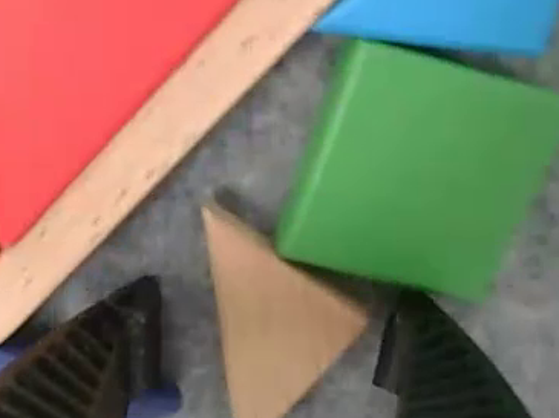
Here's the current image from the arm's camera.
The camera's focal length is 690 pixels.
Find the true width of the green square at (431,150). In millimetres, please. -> 37 mm.
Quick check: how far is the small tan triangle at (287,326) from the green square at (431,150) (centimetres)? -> 3.7 cm.
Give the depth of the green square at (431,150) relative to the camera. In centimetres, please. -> 10.7 cm.
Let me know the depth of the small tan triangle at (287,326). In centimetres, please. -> 11.8 cm.
